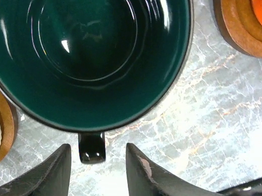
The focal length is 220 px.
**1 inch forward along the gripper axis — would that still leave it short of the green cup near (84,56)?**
yes

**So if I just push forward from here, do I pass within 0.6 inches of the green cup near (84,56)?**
no

